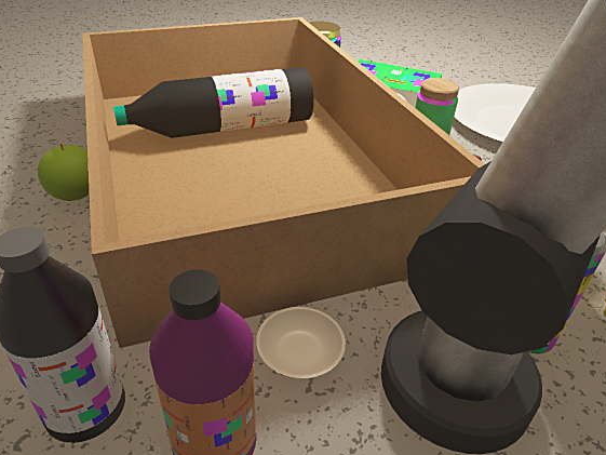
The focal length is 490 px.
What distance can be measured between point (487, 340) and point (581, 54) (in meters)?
0.18

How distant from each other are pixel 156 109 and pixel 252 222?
38.9cm

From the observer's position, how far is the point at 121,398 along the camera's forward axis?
0.42 m

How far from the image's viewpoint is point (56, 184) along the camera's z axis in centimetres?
61.2

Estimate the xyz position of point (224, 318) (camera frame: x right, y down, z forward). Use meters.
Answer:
(-0.050, 0.057, 0.310)

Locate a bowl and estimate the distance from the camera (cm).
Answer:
[300,343], 48.0 cm

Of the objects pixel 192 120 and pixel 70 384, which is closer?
pixel 70 384

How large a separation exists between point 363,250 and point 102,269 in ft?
0.82

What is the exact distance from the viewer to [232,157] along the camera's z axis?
75.5 centimetres

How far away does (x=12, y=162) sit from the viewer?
724 millimetres

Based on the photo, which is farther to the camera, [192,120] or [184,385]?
[192,120]

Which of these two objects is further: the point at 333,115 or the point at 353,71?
the point at 333,115

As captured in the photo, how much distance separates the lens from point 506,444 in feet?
1.31

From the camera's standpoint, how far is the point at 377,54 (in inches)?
45.44

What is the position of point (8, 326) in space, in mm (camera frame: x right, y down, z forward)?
(-192, 65, 316)

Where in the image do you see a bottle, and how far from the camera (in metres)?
(205,379), 0.302 metres

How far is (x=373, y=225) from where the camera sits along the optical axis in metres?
0.49

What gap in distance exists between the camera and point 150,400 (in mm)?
428

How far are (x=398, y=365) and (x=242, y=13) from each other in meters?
1.23
